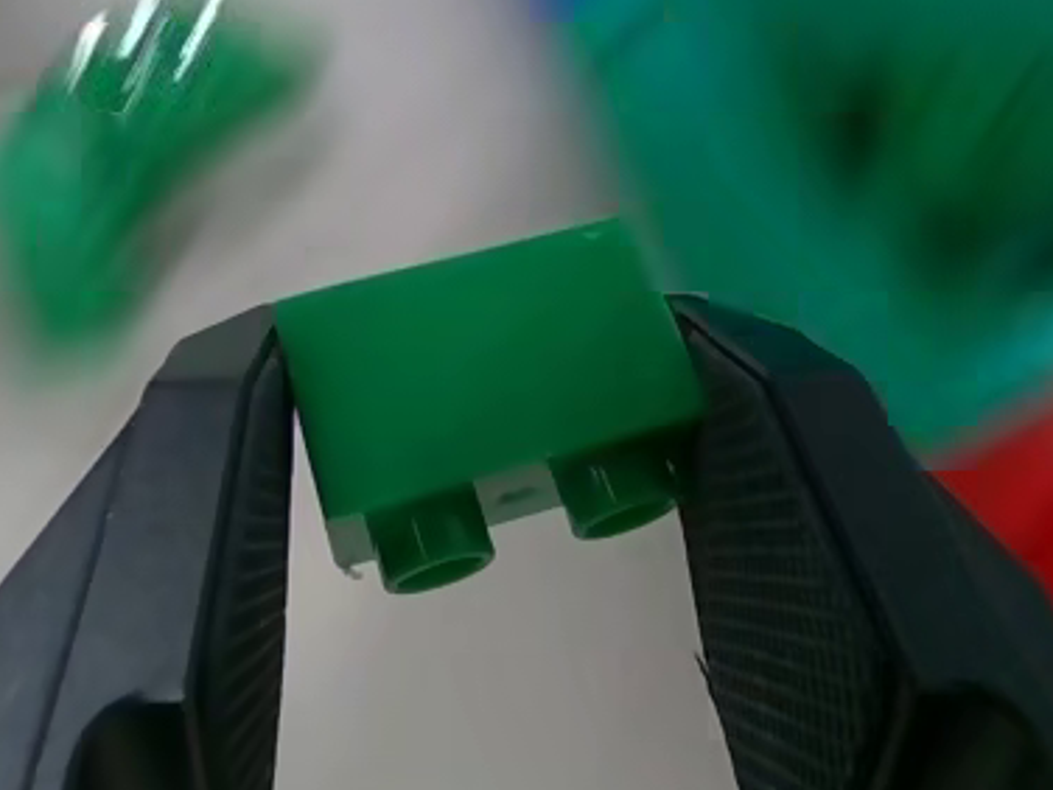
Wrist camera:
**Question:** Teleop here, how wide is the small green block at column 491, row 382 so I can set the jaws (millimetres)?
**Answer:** 22 millimetres

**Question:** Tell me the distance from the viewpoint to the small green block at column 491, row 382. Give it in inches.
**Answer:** 3.4 inches

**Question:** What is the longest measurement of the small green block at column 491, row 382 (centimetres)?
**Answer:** 3.1 centimetres

